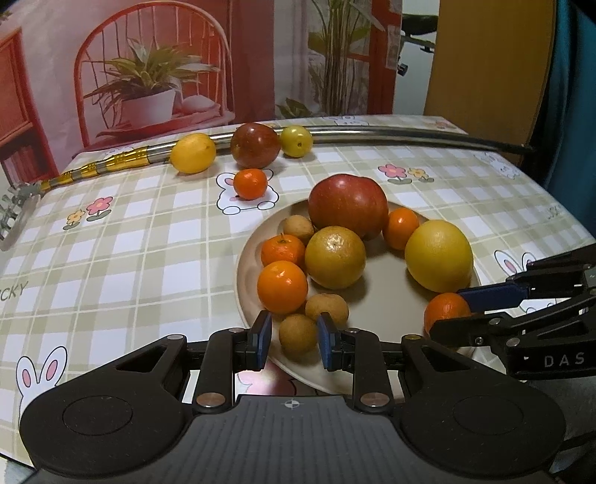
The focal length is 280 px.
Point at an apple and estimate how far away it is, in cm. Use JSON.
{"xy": [348, 207], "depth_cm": 21.3}
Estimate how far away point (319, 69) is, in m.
0.641
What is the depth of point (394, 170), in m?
0.366
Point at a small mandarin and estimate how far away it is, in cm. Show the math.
Pixel: (250, 183)
Edges: (233, 186), (267, 182)
Span in the image = √((267 − 233)² + (186 − 182)²) = 34 px
Real span ≈ 3.8 cm
Distance = focal length × real span ÷ span in the image = 280 × 3.8 ÷ 34 = 31.3 cm
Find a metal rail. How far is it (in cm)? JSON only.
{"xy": [410, 134], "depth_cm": 42.7}
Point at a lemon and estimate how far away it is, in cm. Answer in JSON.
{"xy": [193, 153], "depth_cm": 32.2}
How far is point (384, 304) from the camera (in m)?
0.204
